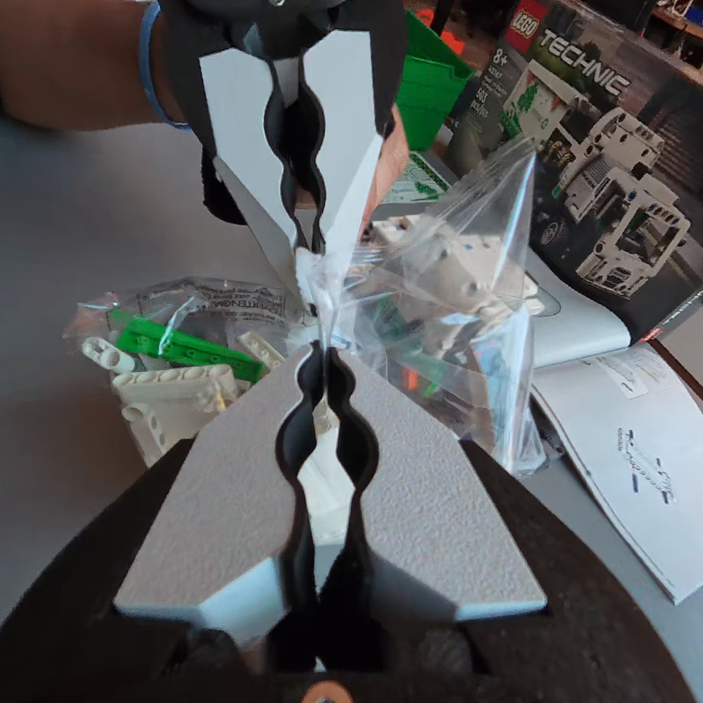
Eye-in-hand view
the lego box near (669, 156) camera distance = 0.432 metres
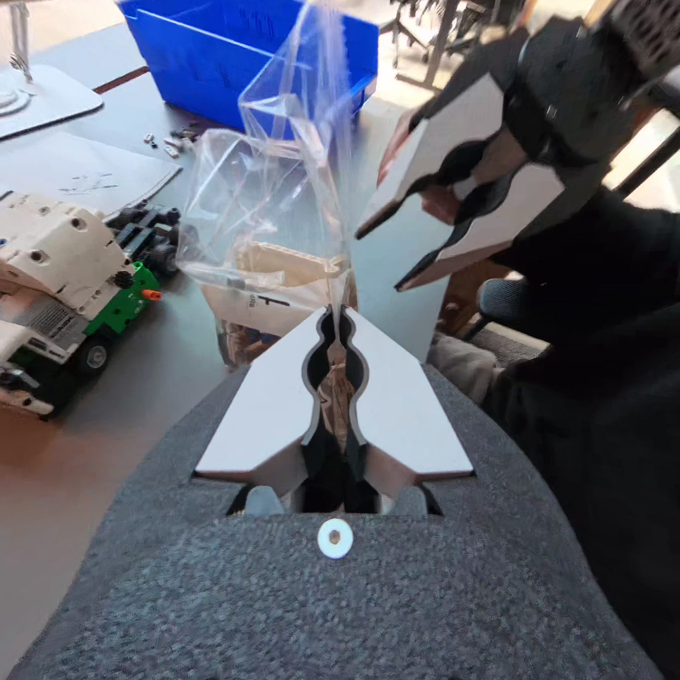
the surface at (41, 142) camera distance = 0.363 metres
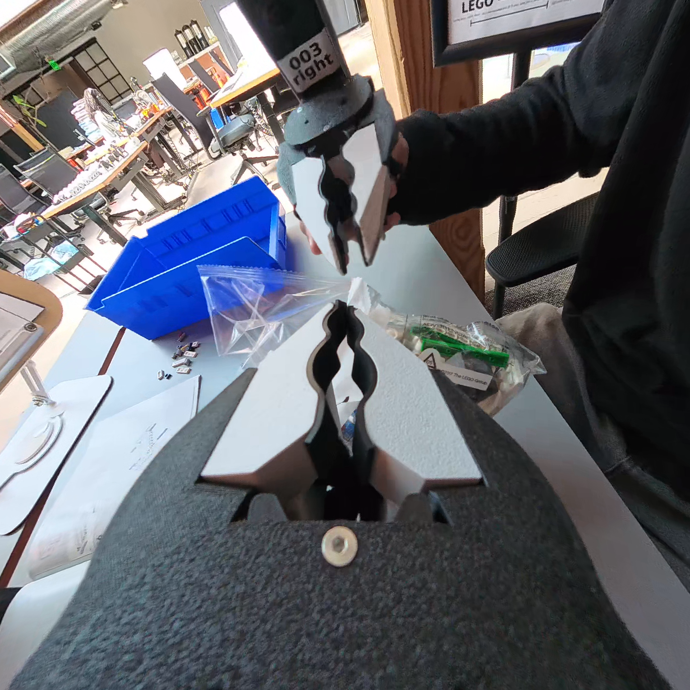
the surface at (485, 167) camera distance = 0.314 metres
